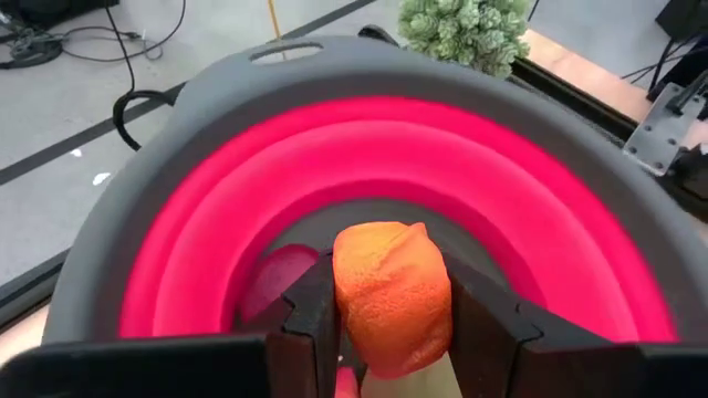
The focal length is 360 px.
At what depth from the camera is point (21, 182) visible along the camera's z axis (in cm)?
126.5

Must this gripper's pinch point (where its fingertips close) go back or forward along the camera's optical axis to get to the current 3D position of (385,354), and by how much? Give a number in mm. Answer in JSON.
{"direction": "back", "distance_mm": 26}

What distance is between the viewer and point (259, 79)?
140 mm

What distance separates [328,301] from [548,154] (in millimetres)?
124

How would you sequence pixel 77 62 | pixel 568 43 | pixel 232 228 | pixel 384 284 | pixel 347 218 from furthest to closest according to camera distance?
pixel 568 43 > pixel 77 62 > pixel 347 218 > pixel 232 228 > pixel 384 284

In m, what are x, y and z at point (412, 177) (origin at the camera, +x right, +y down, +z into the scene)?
(0.027, -0.013, 0.175)

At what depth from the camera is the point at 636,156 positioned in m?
0.417

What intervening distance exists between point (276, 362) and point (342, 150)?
131 mm

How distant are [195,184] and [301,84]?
0.188 feet

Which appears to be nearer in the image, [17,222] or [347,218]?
[347,218]

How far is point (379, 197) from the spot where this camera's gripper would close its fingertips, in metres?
0.076

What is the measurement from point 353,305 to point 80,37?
2.254 meters

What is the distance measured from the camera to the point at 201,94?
13.4cm

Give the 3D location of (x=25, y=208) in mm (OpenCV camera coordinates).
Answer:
(-1133, 18, 1214)

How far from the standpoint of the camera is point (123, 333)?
0.333ft

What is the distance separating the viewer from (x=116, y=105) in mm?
1221

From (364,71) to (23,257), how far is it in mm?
1457

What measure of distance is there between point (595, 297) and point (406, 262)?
0.329 ft

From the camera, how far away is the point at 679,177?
0.404 m

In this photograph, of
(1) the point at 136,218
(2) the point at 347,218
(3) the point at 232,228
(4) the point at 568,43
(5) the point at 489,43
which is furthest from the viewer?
(4) the point at 568,43

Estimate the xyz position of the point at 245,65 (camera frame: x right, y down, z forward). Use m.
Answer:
(-0.045, -0.056, 0.145)

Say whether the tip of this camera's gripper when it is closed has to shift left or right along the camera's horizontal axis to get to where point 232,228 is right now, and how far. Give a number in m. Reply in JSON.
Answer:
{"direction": "left", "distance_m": 0.060}

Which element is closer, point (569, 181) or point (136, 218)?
point (136, 218)

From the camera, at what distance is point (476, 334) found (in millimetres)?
75

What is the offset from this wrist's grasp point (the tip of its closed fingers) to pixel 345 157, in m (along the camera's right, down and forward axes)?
(-0.015, -0.040, 0.057)

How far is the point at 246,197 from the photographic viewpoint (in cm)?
14.7

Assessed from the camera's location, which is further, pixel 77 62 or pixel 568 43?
pixel 568 43
